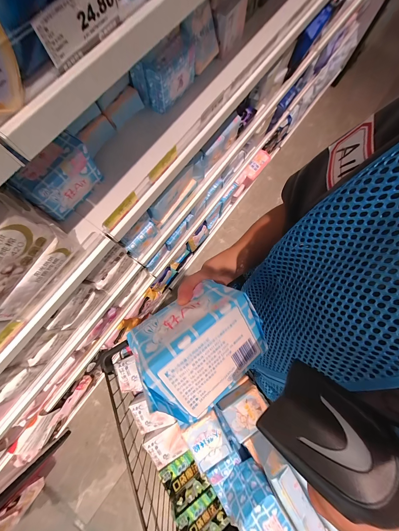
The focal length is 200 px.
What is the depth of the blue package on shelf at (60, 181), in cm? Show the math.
Edge pixels: (85, 146), (29, 202)
True size ≈ 15.0 cm
Apparent size = √((85 - 29)² + (202 - 146)²) = 79 px
Distance = focal length · true size / apparent size = 200 · 15.0 / 79 = 38.0 cm
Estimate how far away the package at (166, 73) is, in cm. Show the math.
Edge pixels: (148, 95), (195, 49)
True size ≈ 14.7 cm
Apparent size = √((195 - 148)² + (95 - 49)²) = 66 px
Distance = focal length · true size / apparent size = 200 · 14.7 / 66 = 44.5 cm
